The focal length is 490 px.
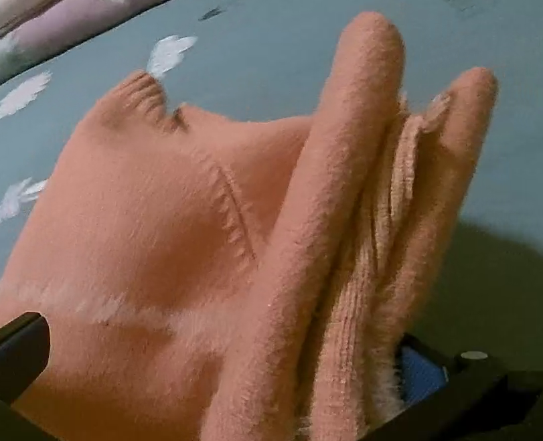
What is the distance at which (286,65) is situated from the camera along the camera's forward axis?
0.518 meters

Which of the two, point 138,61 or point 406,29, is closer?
point 406,29

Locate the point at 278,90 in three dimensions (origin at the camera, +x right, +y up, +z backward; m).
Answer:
(0.009, 0.132, -0.494)

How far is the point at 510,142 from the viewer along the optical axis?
1.070ft

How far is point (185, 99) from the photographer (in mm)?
560

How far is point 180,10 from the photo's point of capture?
78.2cm

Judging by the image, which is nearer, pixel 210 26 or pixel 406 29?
pixel 406 29

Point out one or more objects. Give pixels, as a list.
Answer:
- sweater (159,248)

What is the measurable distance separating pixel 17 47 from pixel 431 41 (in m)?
0.876

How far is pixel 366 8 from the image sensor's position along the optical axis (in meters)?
0.530

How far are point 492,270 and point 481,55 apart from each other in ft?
0.721

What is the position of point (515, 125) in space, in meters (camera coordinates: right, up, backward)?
(0.183, 0.068, -0.334)

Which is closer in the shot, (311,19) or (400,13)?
(400,13)

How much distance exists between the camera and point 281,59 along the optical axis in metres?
0.529

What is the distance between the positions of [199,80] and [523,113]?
14.83 inches

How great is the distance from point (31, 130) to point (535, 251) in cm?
71.5

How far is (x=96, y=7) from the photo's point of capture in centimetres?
86.5

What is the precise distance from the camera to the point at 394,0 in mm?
515
